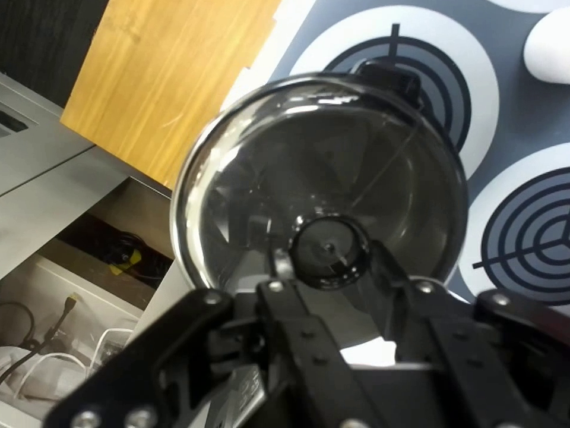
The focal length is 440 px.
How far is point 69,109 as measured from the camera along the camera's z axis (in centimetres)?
75.4

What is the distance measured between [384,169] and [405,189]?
0.041 ft

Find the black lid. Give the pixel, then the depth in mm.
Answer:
[344, 142], 161 mm

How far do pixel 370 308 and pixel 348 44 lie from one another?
13.5cm

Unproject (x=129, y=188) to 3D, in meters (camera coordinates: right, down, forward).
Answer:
(-0.366, -0.059, 0.997)

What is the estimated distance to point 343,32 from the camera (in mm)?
222

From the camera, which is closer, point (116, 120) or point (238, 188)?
point (238, 188)

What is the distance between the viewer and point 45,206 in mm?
718

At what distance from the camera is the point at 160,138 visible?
2.508 feet

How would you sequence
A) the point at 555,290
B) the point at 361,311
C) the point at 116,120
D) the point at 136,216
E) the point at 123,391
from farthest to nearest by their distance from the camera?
the point at 136,216 → the point at 116,120 → the point at 555,290 → the point at 361,311 → the point at 123,391

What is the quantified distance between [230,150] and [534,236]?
0.20 meters

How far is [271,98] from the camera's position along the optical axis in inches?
6.17

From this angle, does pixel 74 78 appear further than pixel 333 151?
Yes

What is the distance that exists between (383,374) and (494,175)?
0.622 feet

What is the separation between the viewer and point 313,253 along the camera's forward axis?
16.3 cm

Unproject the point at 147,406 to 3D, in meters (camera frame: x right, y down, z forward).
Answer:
(-0.026, 0.037, 0.082)

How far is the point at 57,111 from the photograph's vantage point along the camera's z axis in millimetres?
1117

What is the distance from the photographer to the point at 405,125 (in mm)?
161
